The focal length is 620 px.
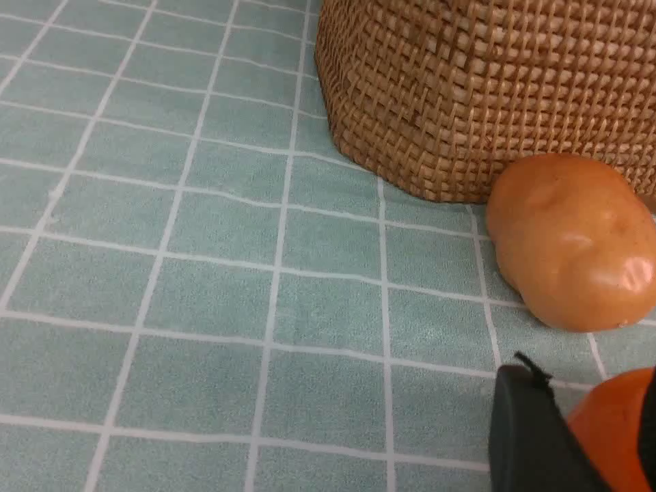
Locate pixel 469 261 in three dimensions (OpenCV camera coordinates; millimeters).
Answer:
(69, 7, 297)

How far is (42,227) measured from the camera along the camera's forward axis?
26.1 cm

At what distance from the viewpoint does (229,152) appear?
32.0 cm

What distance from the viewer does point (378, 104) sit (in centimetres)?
30.3

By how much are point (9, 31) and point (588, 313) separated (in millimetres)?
339

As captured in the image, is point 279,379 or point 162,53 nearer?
point 279,379

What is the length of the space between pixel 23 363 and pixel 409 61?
0.649 feet

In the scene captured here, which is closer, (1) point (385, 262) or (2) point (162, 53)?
(1) point (385, 262)

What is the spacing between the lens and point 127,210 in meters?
0.277

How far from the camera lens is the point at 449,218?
12.45 inches

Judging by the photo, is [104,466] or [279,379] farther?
[279,379]

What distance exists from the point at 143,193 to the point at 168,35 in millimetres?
148

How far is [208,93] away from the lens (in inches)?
13.95

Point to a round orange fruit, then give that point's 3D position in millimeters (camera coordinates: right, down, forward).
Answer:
[609,423], at (84, 53, 182)

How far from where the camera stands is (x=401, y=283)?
10.92 inches

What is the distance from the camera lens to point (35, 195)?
27.3cm

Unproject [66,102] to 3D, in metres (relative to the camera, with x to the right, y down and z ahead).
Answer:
(-0.133, -0.073, 0.322)

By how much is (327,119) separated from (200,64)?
0.084 meters
